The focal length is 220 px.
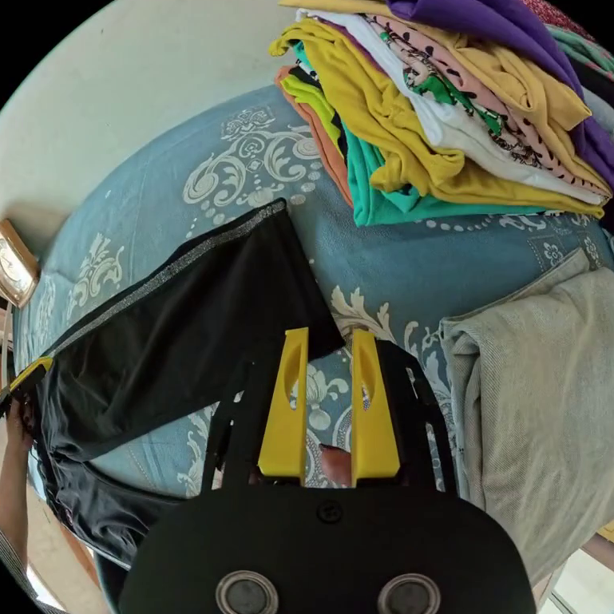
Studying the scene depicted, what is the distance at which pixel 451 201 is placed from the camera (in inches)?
4.13

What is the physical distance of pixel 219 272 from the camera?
22.3cm

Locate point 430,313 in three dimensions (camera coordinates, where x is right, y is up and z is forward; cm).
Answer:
(10.3, -0.3, 17.0)

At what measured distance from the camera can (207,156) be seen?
30.4cm

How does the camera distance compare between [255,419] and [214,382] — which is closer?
[255,419]

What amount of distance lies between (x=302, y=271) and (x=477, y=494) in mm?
228

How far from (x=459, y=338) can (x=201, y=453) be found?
24.3cm

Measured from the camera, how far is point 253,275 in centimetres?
21.1

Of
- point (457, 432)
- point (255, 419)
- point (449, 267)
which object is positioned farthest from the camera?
point (449, 267)

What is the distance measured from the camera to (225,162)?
286 millimetres

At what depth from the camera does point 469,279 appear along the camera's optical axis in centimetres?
17.1

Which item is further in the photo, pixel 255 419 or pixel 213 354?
pixel 213 354

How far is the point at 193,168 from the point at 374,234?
30.5cm

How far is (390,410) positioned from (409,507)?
0.118 feet

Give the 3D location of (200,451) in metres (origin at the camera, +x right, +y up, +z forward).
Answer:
(-0.111, -0.137, 0.179)

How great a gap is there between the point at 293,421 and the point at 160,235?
1.049 ft

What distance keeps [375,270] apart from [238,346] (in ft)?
0.46

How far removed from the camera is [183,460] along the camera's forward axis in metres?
0.18

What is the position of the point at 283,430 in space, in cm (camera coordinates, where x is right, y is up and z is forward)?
(-0.8, -4.0, 6.6)

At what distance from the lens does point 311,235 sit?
215 millimetres

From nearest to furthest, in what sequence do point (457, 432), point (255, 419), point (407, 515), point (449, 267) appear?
point (407, 515) < point (255, 419) < point (457, 432) < point (449, 267)

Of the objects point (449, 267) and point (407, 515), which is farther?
point (449, 267)

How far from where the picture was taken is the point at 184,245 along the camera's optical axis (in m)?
0.25
